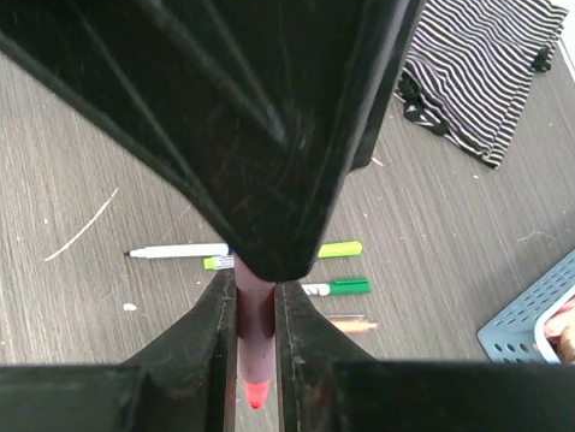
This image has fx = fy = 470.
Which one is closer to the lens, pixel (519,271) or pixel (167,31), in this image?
I'd say pixel (167,31).
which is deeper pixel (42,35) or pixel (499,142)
pixel (499,142)
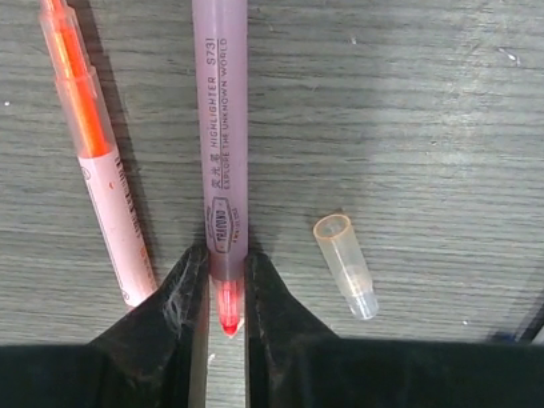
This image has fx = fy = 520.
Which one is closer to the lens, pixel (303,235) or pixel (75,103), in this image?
I'd say pixel (75,103).
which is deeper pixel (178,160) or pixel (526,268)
pixel (526,268)
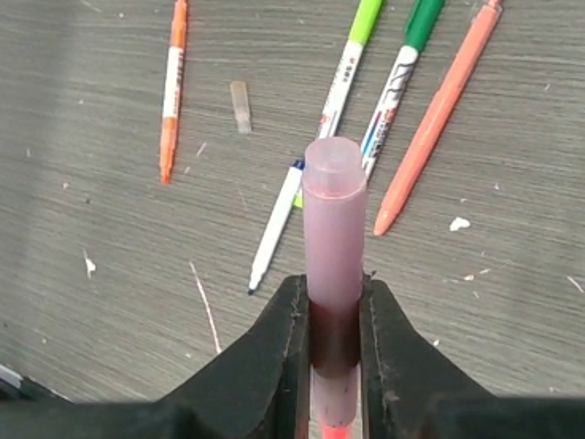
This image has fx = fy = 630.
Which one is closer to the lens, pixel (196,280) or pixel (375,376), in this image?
I'd say pixel (375,376).
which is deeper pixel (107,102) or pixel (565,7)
pixel (107,102)
